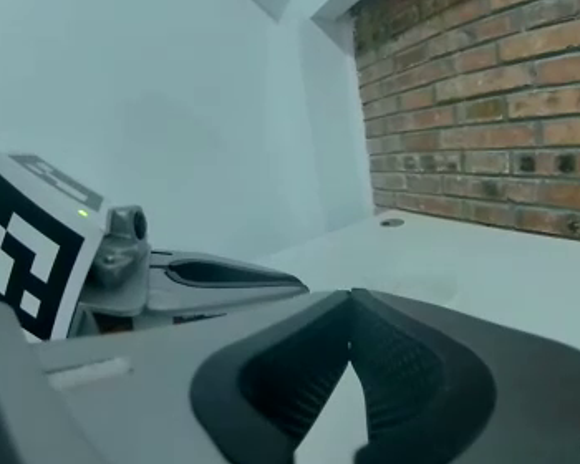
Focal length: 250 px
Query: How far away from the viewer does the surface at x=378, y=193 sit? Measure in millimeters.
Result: Around 783 millimeters.
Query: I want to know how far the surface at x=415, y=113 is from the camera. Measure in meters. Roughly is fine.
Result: Around 0.55 meters.
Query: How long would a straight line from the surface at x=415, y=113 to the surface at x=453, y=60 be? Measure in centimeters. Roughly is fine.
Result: Around 17 centimeters.
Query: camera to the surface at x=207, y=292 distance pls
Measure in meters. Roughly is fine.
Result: Around 0.14 meters.
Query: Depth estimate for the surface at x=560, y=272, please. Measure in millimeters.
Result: Around 248 millimeters.
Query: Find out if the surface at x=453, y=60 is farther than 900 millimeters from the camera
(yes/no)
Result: No.
